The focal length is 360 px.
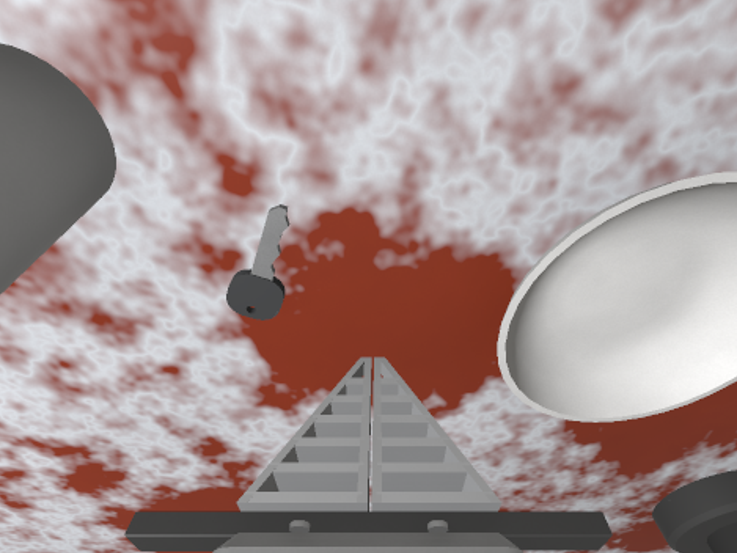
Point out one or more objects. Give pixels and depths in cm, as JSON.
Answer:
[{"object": "bowl", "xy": [670, 296], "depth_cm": 14.4}, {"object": "key", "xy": [261, 275], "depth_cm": 13.9}]

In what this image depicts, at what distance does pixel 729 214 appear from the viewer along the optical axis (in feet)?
0.39

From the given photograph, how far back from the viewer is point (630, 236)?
0.13 m

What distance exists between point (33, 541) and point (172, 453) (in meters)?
0.17

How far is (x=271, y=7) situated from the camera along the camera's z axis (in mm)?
96

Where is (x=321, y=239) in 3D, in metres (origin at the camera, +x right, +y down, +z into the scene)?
(-0.017, -0.014, 0.134)

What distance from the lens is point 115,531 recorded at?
266mm

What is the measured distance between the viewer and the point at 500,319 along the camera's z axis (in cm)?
15.6

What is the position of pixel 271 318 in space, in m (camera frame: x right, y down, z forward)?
(-0.039, 0.017, 0.150)

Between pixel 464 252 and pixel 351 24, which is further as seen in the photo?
pixel 464 252

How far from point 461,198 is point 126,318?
5.65 inches

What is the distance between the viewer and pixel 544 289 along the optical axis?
0.461 ft

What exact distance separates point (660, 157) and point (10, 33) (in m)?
0.20

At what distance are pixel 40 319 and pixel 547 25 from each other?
0.696ft

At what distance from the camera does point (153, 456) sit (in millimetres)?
212

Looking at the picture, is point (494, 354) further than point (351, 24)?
Yes

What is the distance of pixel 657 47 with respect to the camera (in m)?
0.10
